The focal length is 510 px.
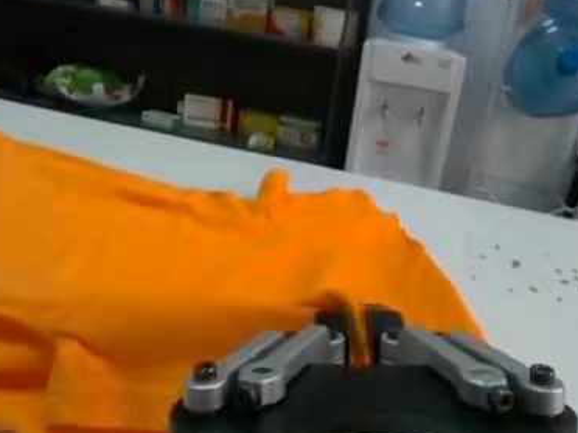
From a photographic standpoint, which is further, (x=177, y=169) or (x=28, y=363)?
(x=177, y=169)

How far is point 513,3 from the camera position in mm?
1335

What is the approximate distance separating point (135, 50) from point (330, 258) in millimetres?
1844

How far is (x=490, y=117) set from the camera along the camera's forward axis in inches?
68.93

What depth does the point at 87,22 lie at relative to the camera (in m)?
2.025

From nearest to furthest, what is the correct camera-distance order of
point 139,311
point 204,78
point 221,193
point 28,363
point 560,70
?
point 28,363, point 139,311, point 221,193, point 560,70, point 204,78

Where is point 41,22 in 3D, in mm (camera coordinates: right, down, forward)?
(-987, -778, 2083)

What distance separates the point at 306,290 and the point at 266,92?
1635 mm

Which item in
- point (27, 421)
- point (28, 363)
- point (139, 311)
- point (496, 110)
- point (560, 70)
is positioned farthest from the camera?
point (496, 110)

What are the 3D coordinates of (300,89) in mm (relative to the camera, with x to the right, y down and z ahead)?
(46, -472, 1871)

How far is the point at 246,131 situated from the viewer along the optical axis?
1916 millimetres

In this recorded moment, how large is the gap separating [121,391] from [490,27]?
1.734 meters

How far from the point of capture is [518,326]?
35.3 centimetres

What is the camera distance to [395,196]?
22.00 inches

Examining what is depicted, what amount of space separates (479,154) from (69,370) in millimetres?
1762

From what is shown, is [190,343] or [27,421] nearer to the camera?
[27,421]

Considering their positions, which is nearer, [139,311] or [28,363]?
[28,363]

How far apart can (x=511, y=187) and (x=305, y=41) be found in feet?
3.038

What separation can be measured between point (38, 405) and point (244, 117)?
1734 mm

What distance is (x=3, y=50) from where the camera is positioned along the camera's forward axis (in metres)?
2.176

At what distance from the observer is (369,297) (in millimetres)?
366

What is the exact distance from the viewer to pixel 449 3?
55.54 inches

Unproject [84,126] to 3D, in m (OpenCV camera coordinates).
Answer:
(-0.259, -0.115, 0.666)
